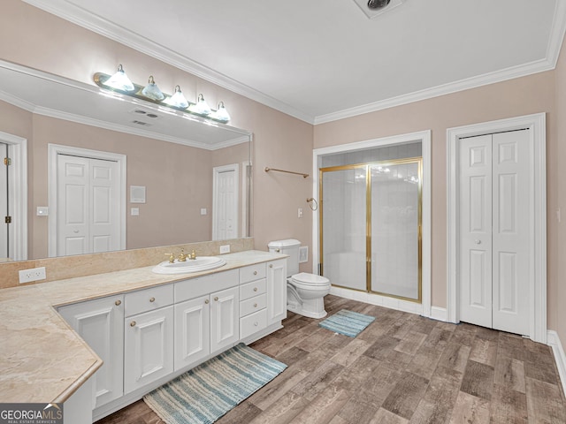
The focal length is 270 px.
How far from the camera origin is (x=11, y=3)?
5.40ft

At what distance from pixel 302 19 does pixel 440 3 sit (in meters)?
0.92

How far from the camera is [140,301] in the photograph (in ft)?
5.70

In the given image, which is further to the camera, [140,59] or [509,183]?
[509,183]

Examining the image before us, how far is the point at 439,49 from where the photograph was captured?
232 cm

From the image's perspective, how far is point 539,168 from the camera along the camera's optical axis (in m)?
2.49

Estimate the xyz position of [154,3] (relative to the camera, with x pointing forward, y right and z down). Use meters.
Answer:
(1.82, -0.86, -1.39)

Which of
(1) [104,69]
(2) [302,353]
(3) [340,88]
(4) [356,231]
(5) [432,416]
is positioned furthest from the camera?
(4) [356,231]

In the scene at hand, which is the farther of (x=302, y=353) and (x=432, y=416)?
(x=302, y=353)

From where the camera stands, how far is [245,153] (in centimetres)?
307

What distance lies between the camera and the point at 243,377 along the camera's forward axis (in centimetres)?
202

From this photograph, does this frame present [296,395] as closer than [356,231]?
Yes

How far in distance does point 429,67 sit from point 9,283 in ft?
12.2

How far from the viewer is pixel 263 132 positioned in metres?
3.29

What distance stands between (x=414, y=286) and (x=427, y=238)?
69 centimetres

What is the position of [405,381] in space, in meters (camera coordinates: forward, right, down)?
(2.01, 0.91, 1.25)

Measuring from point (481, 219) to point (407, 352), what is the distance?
1.60m

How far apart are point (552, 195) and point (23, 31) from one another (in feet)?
13.8

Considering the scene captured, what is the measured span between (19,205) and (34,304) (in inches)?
28.4

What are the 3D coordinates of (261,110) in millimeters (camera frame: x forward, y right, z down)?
(3273, -261, -1219)

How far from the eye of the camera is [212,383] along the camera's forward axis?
1.95 metres

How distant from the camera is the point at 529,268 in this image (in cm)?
260

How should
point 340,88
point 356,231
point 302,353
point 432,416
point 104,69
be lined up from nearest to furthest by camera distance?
point 432,416 < point 104,69 < point 302,353 < point 340,88 < point 356,231
